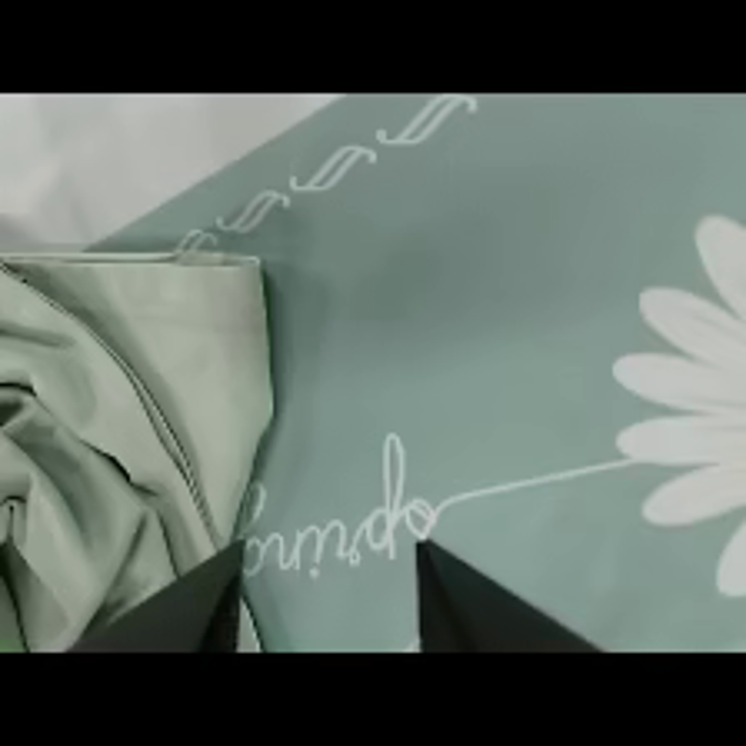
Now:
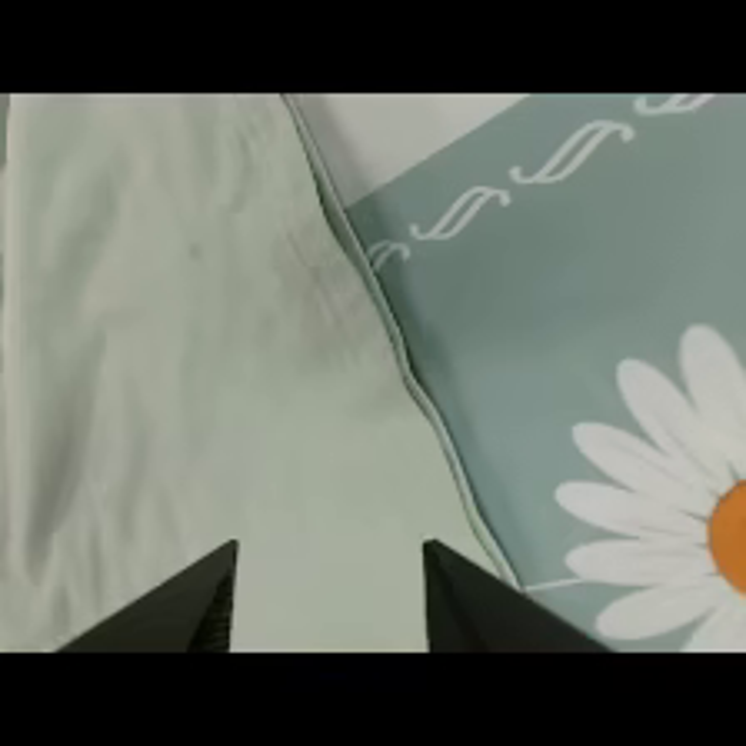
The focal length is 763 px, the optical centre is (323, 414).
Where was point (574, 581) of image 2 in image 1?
[620, 466]
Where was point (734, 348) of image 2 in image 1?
out of view
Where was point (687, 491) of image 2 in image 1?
out of view
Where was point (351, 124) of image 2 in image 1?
out of view
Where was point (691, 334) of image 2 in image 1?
out of view
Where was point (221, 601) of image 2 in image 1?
on the gripper
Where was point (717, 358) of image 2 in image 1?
out of view
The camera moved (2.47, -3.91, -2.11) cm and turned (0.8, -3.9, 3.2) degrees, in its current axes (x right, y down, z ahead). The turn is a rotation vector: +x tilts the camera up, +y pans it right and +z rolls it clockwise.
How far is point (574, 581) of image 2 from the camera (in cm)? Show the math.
Match in image 1: (620, 466)
Lens distortion: small
With the camera's turn undone = (620, 466) rotated by (-0.8, 3.9, -3.2) degrees = (685, 460)
Parallax in y = 460 - 581 = -121 px
Pixels from centre = 460 - 414 = 46 px
Depth = (focal length * move down - pixels from centre * move ahead) / parallax = (763 * (-3.91) - 46 * (-2.11)) / (-121) = (-2983.33 - (-97.06)) / (-121) = -2886.27 / (-121) = 23.9 cm
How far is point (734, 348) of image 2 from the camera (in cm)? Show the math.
Match in image 1: out of view, so can't triangulate
Depth by eye ~ 19.9 cm
